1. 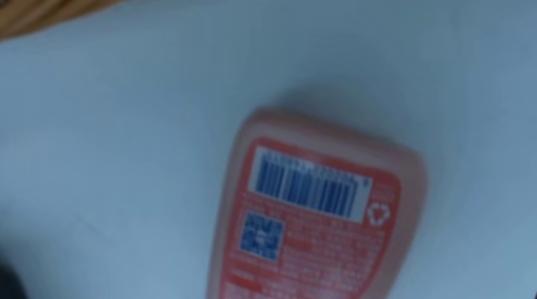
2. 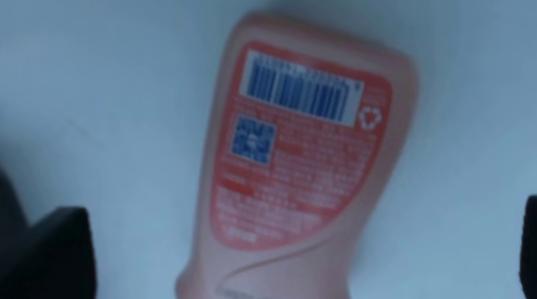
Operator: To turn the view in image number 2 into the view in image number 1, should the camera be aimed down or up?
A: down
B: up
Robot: B
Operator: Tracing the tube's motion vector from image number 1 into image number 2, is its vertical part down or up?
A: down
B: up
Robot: B
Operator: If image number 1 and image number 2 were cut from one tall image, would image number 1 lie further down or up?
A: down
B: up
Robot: B
